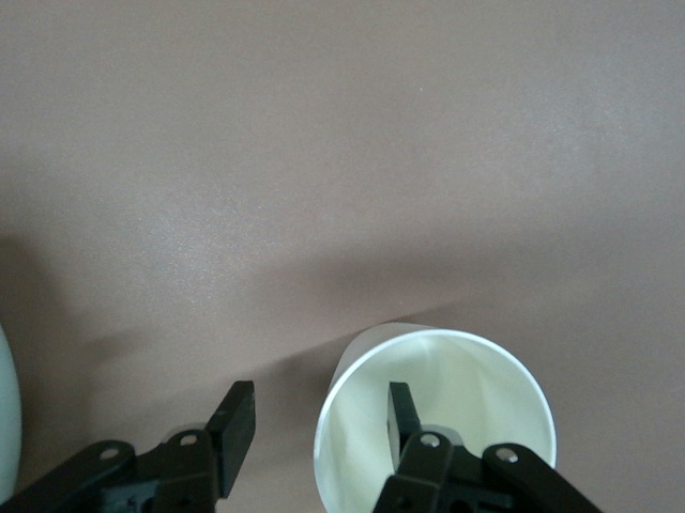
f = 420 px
Input: The distance from the gripper fingertips to the cup at <472, 389> is what? (in metres) Format: JSON
Output: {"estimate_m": 0.073}
